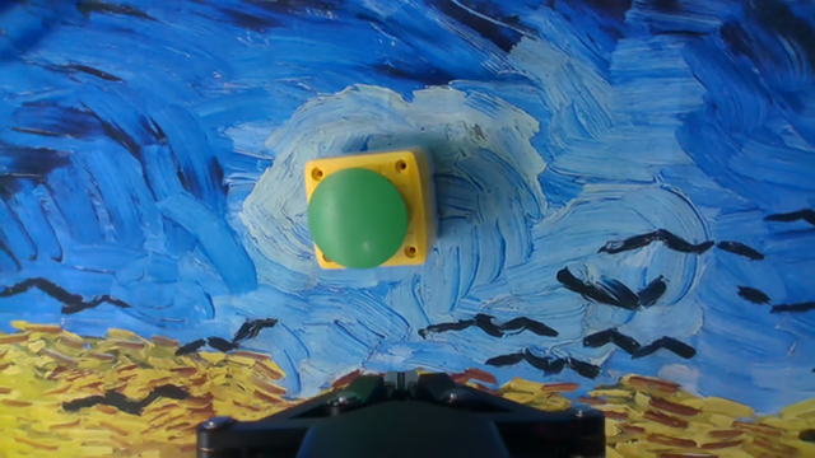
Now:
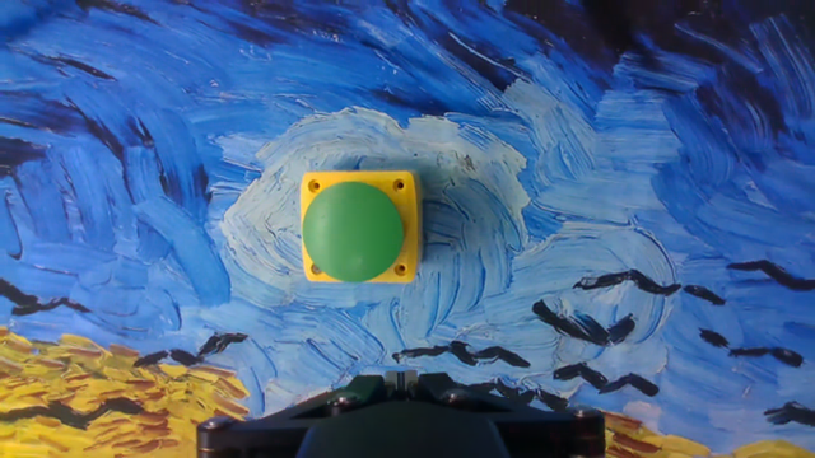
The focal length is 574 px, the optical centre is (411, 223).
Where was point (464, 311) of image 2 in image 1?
[486, 283]
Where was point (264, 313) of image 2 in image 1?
[290, 298]
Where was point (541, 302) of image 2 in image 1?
[566, 269]
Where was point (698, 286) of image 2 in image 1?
[733, 242]
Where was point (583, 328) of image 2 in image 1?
[612, 294]
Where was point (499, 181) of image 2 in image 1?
[512, 148]
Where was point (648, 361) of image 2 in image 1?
[683, 323]
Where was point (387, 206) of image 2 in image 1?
[389, 190]
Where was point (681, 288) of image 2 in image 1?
[715, 245]
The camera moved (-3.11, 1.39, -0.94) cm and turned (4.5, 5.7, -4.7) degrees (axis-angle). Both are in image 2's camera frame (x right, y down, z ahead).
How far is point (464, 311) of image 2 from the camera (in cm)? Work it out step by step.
In image 1: (486, 283)
Lens distortion: small
With the camera's turn undone = (486, 283) rotated by (-4.5, -5.7, 4.7) degrees = (422, 332)
Disparity in x = 422 - 464 = -42 px
Pixels from centre = 422 - 411 = 11 px
Depth = (focal length · move right - pixels from centre · move ahead) / disparity = (574 · (-3.11) - 11 · (-0.94)) / (-42) = (-1785.14 - (-10.34)) / (-42) = -1774.8 / (-42) = 42.3 cm
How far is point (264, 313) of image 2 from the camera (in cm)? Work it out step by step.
In image 1: (290, 298)
Lens distortion: small
With the camera's turn undone = (290, 298) rotated by (-4.5, -5.7, 4.7) degrees = (219, 334)
Disparity in x = 219 - 264 = -45 px
Pixels from centre = 219 - 411 = -192 px
Depth = (focal length · move right - pixels from centre · move ahead) / disparity = (574 · (-3.11) - (-192) · (-0.94)) / (-45) = (-1785.14 - 180.48) / (-45) = -1965.62 / (-45) = 43.7 cm
